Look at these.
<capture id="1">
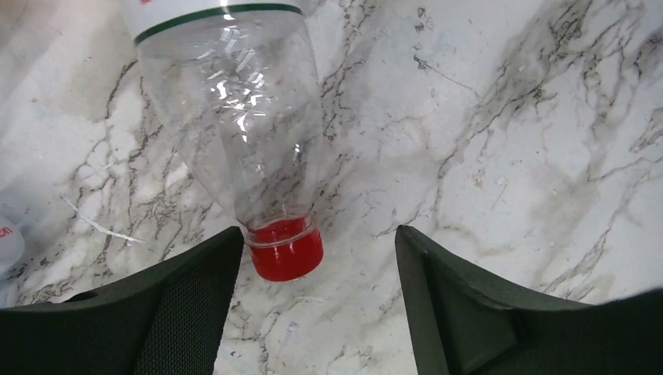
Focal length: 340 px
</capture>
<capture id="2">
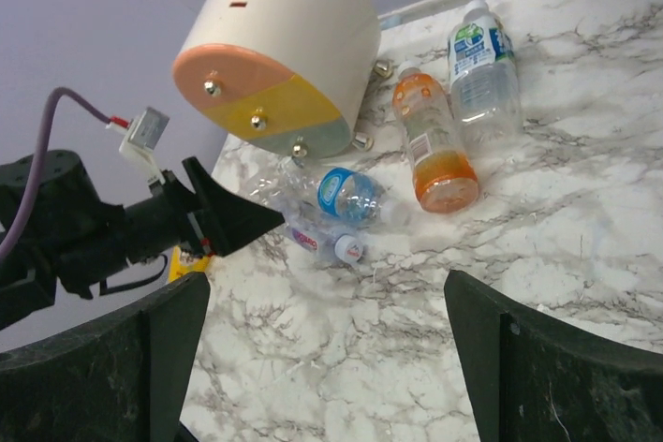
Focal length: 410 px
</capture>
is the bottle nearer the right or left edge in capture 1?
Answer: Left
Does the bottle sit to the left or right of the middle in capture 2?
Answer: Right
